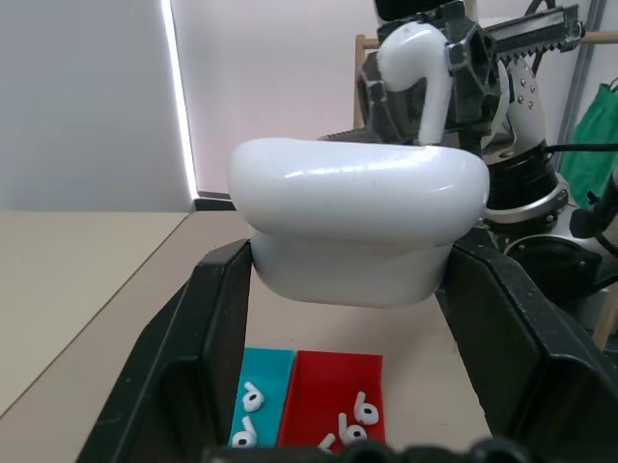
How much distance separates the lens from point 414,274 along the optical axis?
8.7 cm

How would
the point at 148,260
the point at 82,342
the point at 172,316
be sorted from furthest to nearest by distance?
the point at 148,260 > the point at 82,342 > the point at 172,316

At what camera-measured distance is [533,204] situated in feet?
0.927

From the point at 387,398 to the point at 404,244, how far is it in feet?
0.865

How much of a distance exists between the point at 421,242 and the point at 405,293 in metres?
0.018

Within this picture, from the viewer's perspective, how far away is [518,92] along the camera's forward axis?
0.238 m

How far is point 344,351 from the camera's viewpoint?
14.05 inches

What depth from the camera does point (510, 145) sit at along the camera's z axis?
0.260 metres

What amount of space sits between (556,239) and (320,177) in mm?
281

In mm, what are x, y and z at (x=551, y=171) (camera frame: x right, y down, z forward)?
(182, -47, 280)

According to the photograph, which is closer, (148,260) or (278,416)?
(278,416)

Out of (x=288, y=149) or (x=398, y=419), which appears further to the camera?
(x=398, y=419)

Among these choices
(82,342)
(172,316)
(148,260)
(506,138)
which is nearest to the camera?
(172,316)

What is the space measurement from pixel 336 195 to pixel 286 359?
0.273m

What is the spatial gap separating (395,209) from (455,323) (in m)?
0.032

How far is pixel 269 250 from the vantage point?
0.093 metres

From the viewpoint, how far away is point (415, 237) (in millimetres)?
77

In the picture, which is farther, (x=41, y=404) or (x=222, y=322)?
(x=41, y=404)

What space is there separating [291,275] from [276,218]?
0.87 inches

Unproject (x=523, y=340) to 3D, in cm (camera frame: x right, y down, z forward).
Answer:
(3.5, 1.8, 6.2)

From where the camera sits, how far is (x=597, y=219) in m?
0.279

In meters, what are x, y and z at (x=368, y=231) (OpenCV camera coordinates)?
(0.012, 0.000, 0.079)

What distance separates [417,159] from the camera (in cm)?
7.5
